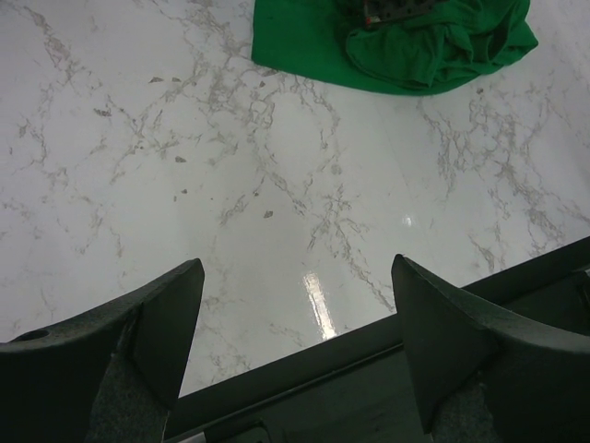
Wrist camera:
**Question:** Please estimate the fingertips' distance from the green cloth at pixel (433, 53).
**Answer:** Something like 0.380 meters.

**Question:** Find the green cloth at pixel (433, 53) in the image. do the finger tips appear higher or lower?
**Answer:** The finger tips are lower in the image.

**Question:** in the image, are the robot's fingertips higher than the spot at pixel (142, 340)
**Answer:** Yes.

